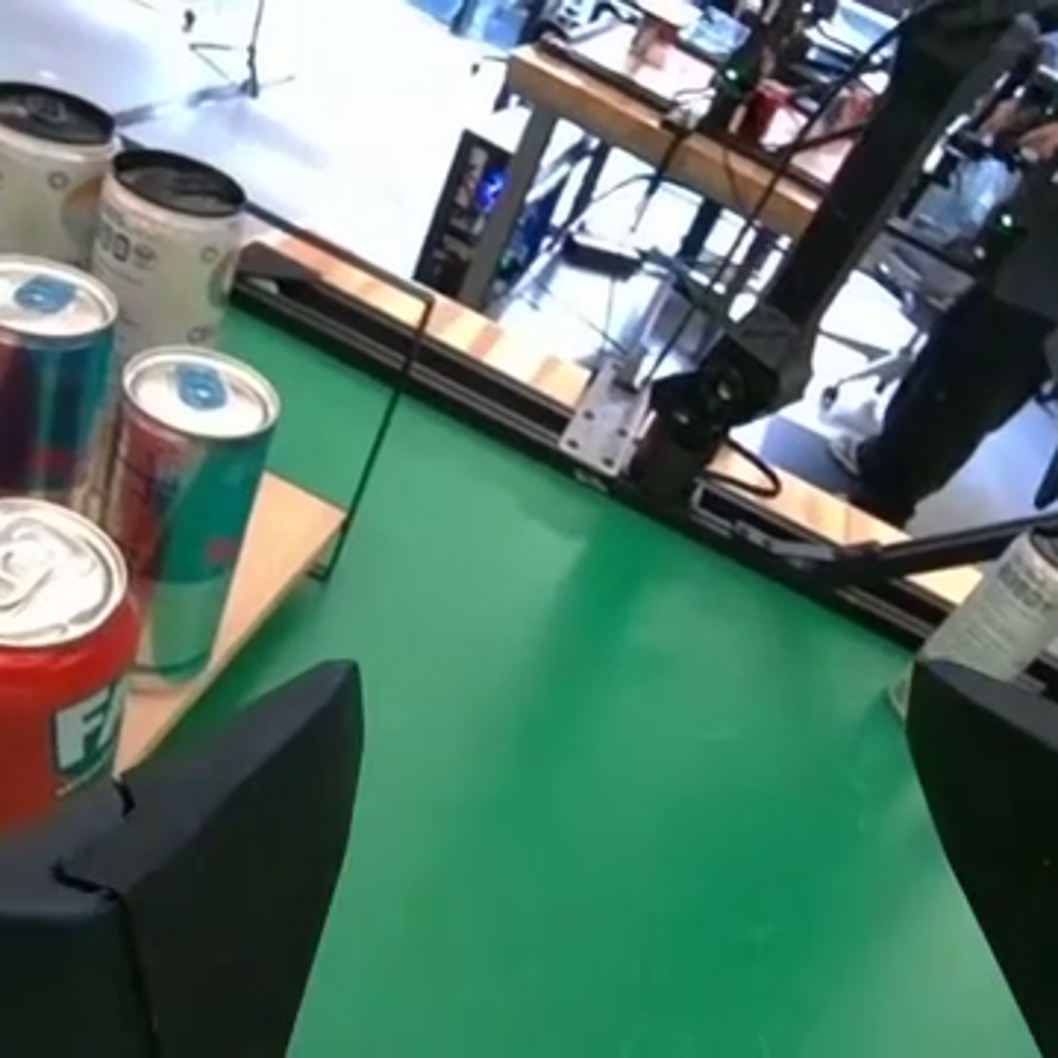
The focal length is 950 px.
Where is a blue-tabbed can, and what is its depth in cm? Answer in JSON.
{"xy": [198, 415], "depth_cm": 32.3}
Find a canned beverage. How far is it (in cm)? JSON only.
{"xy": [7, 615], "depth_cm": 24.7}
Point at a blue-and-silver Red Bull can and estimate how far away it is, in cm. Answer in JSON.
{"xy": [33, 312], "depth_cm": 32.9}
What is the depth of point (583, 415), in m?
0.804
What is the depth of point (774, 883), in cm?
51.3
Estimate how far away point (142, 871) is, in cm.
6.2
